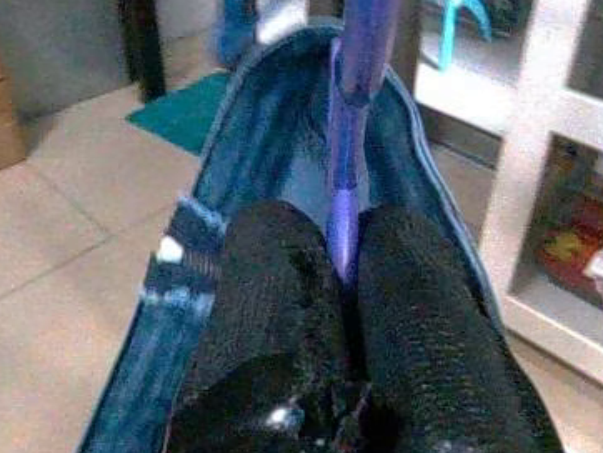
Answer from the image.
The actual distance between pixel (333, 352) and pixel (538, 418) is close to 0.020 m.
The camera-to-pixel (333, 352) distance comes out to 0.067 m.
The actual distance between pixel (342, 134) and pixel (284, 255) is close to 0.021 m.
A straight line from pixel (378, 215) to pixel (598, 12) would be 0.845 m long.
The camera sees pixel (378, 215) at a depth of 0.088 m.
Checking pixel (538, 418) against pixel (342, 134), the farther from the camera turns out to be pixel (342, 134).
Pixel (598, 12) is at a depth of 0.809 m.
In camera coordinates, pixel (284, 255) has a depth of 0.076 m.
